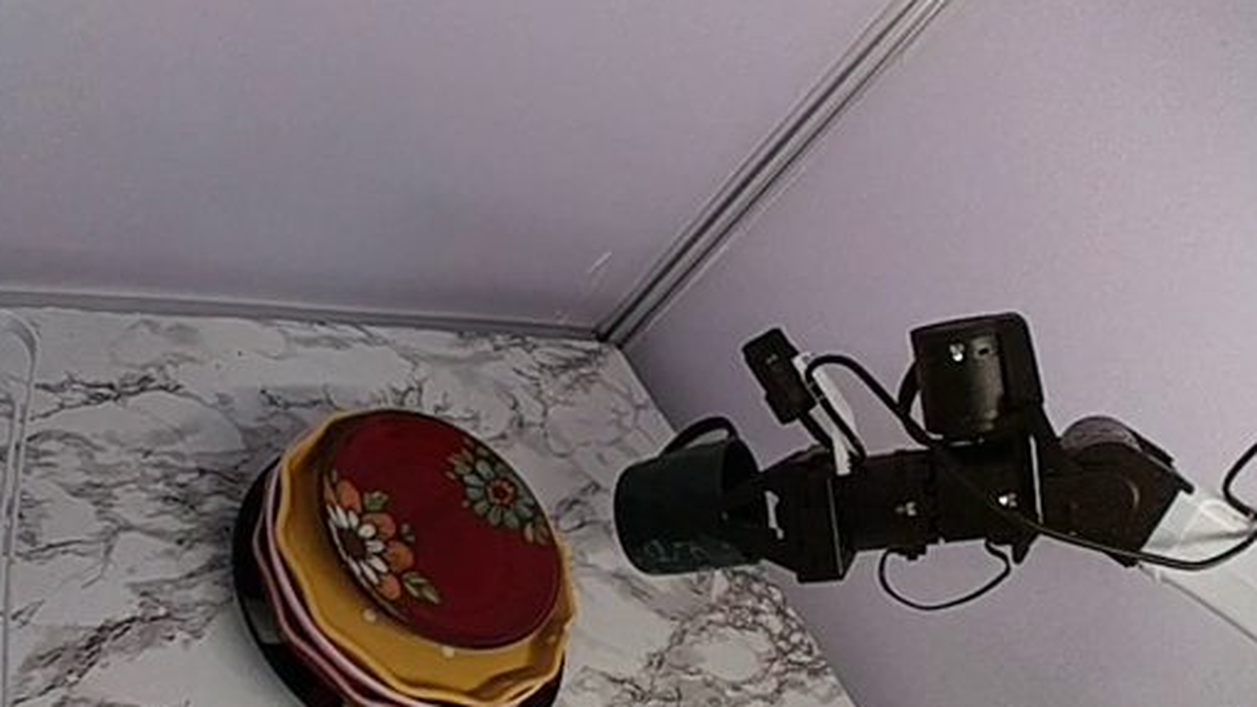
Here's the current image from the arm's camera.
Would it be wrong to say the dark red floral plate near (x=438, y=526) is in the right half of the picture?

yes

If this photo were printed on thin paper and viewed from the printed side, on which side would the dark red floral plate near (x=438, y=526) be: left or right?

left

